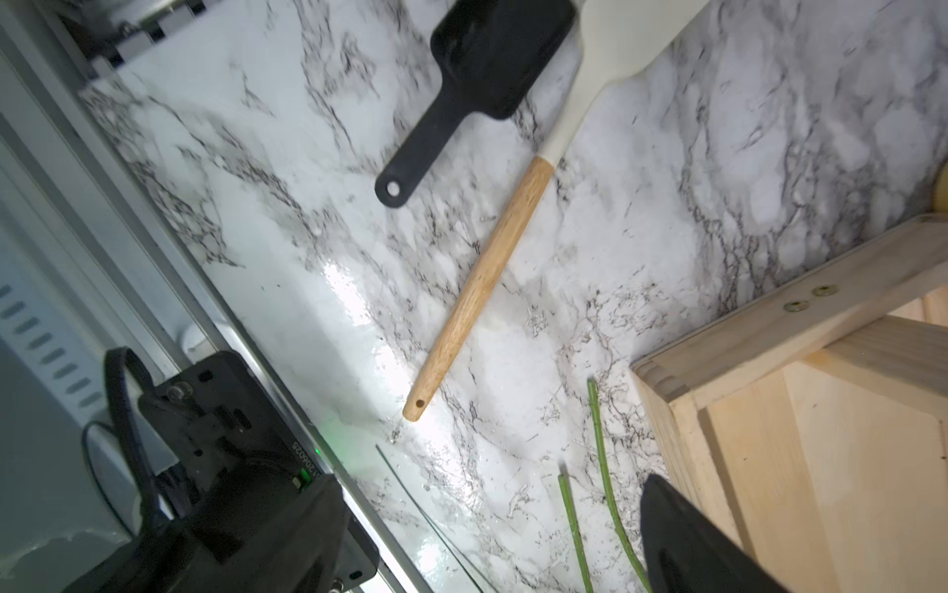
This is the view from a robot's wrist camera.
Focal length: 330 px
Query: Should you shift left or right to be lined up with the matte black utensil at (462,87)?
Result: left
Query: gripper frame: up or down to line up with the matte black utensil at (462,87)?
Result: up
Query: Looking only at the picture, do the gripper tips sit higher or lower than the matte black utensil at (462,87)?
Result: lower
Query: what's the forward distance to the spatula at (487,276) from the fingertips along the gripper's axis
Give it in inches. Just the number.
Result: 4.9
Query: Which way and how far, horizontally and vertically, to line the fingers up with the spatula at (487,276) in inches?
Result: right 0.1, up 0.4
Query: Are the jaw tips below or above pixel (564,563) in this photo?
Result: above
